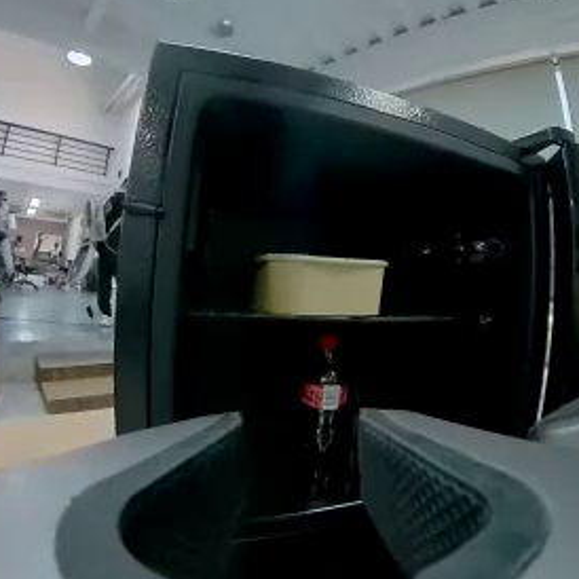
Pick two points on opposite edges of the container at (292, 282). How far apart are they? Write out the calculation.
Real size: about 5.0 cm
Edge pixels: (318, 313), (321, 256)
Apparent size = sqrt((321 - 318)^2 + (313 - 256)^2) = 57 px
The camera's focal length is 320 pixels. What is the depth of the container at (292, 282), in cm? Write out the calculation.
Distance = focal length * real size / apparent size = 320 * 5.0 / 57 = 28.1 cm
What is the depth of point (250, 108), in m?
0.19
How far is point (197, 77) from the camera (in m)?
0.17
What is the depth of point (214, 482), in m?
0.09
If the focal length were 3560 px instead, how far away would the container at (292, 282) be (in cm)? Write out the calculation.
Distance = focal length * real size / apparent size = 3560 * 5.0 / 57 = 312.3 cm
